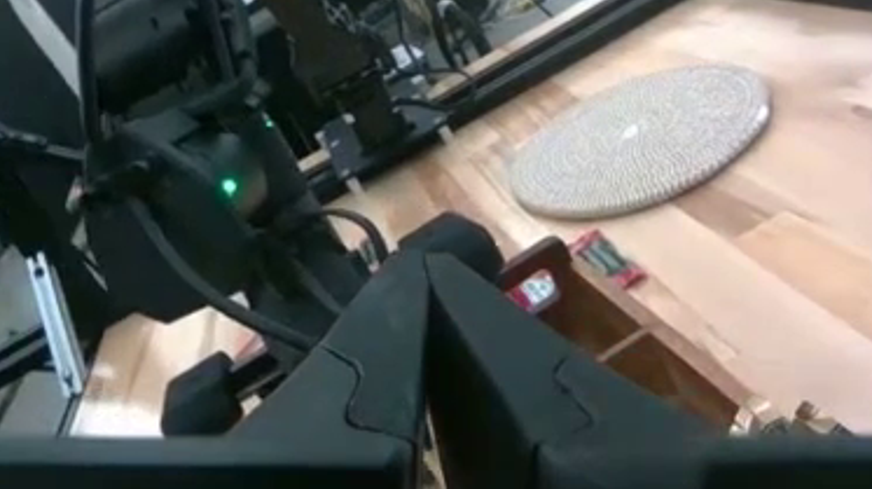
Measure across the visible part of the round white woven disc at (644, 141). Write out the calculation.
Actual size ≈ 19.0 cm
Endpoints: (511, 186), (768, 100)
Apparent size = sqrt((768 - 511)^2 + (186 - 100)^2) = 271 px
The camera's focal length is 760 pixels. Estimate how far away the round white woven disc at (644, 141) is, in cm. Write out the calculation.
Depth = focal length * actual size / apparent size = 760 * 19.0 / 271 = 53.3 cm
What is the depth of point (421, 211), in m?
0.66
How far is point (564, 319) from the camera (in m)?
0.41
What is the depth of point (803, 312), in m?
0.36
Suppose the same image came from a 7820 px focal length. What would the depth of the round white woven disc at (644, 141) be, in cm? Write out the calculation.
Depth = focal length * actual size / apparent size = 7820 * 19.0 / 271 = 548.3 cm
